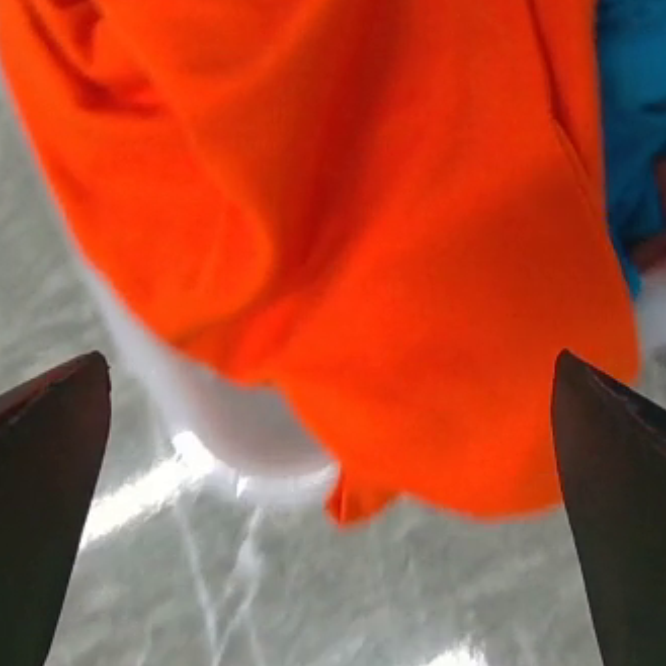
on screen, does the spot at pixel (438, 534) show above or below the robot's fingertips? The spot at pixel (438, 534) appears below the robot's fingertips in the picture.
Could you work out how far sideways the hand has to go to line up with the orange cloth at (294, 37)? Looks like 0.4in to the left.
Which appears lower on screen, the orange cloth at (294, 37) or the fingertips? The fingertips are lower in the picture.
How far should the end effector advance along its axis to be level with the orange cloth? 3.4in or so.
